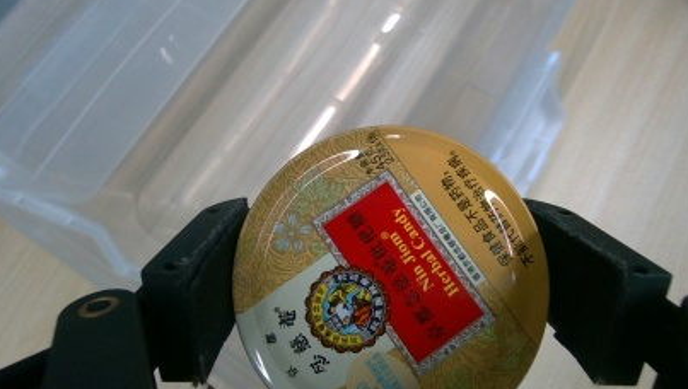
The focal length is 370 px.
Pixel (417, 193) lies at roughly 0.079 m from the camera.
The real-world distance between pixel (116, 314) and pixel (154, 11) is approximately 0.305 m.
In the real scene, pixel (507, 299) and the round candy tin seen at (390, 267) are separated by 0.025 m, point to point.
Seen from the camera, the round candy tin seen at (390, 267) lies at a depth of 0.077 m.
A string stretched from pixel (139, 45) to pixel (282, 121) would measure 0.131 m.
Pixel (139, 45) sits 0.286 m from the camera.
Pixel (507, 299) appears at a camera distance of 0.075 m.
